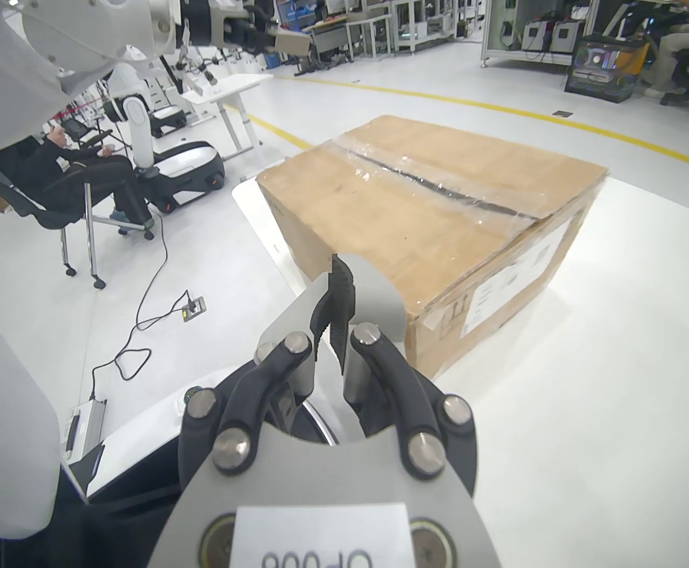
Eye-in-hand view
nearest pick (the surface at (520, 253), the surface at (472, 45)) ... surface at (520, 253)
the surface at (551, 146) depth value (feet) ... 5.1
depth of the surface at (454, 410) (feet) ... 0.2
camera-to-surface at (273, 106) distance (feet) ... 11.9
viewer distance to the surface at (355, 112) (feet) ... 9.0
